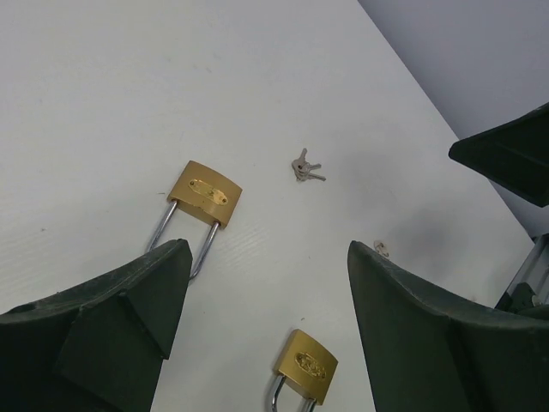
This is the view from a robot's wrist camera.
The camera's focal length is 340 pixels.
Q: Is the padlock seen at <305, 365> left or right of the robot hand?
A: right
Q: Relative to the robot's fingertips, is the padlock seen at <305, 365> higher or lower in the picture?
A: lower
